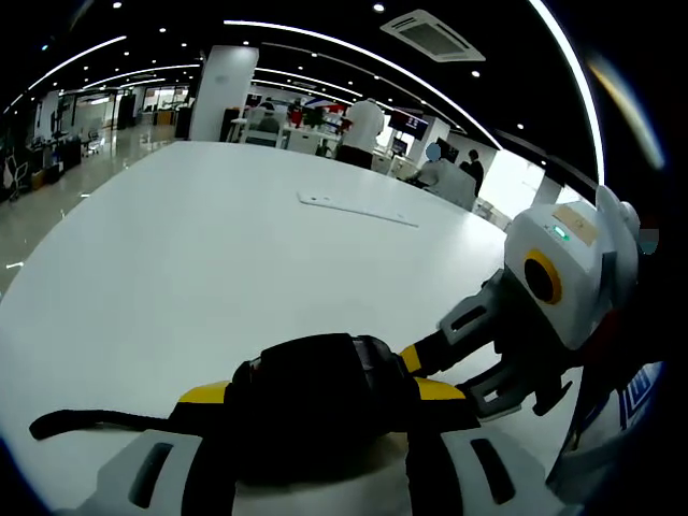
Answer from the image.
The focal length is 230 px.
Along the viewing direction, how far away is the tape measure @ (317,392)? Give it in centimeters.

7.1 centimeters.

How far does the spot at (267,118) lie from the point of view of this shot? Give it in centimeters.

215.1 centimeters.

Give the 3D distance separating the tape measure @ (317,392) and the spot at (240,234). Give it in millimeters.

242 millimeters.

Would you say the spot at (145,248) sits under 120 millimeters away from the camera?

No.

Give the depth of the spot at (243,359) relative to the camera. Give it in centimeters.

14.9 centimeters.

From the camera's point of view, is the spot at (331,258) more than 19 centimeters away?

Yes.

